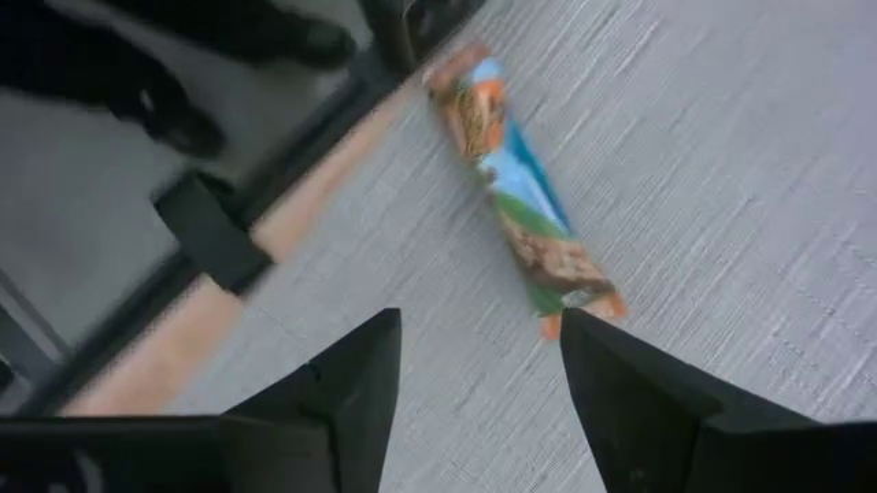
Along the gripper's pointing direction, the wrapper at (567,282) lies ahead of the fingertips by 8.7 cm.
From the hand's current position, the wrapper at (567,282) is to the right.
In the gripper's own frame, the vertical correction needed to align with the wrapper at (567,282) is 2.9 cm down.
